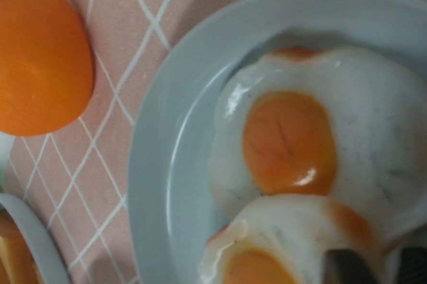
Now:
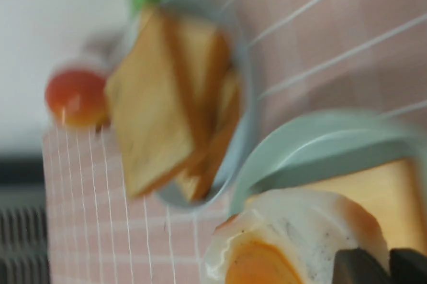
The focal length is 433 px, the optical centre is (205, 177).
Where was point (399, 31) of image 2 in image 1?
[107, 219]
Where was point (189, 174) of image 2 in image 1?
out of view
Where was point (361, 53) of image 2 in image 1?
[97, 236]
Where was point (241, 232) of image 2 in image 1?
moved
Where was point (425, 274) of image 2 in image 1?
on the gripper
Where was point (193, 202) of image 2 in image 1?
out of view
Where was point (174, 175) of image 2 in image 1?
out of view
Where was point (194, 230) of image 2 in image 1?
out of view
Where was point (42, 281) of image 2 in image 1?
out of view
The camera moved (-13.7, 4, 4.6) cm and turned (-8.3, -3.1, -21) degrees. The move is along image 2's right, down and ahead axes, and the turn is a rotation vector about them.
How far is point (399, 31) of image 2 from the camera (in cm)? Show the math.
Same point in image 1: (107, 219)
Lens distortion: small
Without the rotation = (107, 219) rotated by (8.3, 3.1, 21) degrees = (134, 124)
Parallax in x = 134 − 399 = -265 px
Pixels from centre = 134 − 205 = -71 px
Depth = (focal length × move right − pixels from centre × move ahead) ÷ parallax = (433 × (-13.7) − (-71) × 4.6) ÷ (-265) = (-5932.1 − (-326.6)) ÷ (-265) = -5605.5 ÷ (-265) = 21.2 cm
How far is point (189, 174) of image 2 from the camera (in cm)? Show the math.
Same point in image 1: out of view, so can't triangulate
Depth by eye ≈ 34.1 cm
